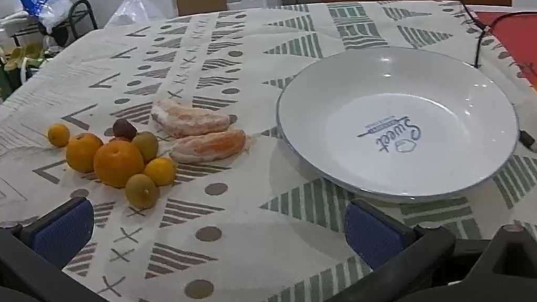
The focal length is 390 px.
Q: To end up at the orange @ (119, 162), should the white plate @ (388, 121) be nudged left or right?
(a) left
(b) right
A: (a) left
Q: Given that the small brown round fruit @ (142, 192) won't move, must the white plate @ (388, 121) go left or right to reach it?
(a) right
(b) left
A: (b) left
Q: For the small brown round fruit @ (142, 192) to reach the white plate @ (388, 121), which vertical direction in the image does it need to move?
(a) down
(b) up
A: (b) up
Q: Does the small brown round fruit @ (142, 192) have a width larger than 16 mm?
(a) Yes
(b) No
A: (a) Yes
